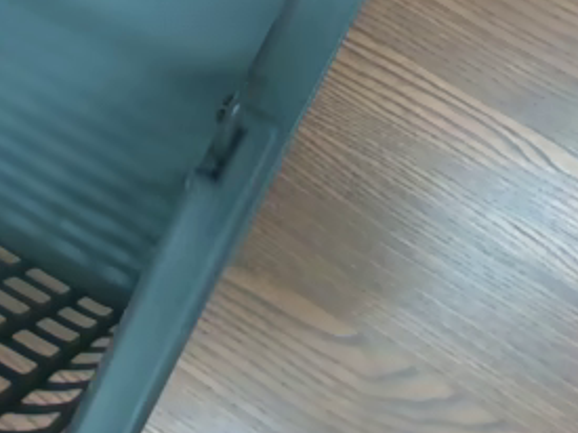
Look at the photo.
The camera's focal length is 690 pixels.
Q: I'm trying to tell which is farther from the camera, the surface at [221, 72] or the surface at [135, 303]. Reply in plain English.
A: Farther: the surface at [221, 72]
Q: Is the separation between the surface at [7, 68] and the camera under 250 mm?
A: no
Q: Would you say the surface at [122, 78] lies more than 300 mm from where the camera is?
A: yes
